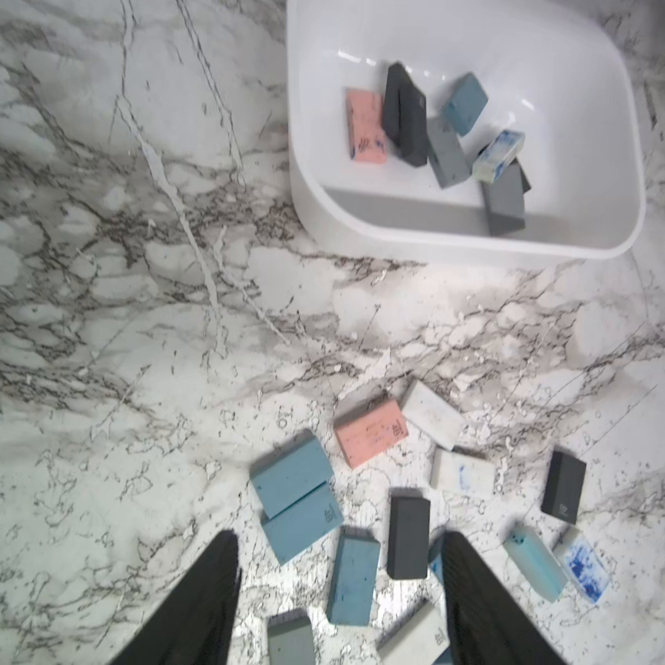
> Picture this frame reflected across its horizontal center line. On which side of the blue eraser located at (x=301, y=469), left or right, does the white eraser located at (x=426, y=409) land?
right
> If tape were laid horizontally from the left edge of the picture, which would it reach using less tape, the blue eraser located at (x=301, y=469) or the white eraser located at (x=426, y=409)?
the blue eraser
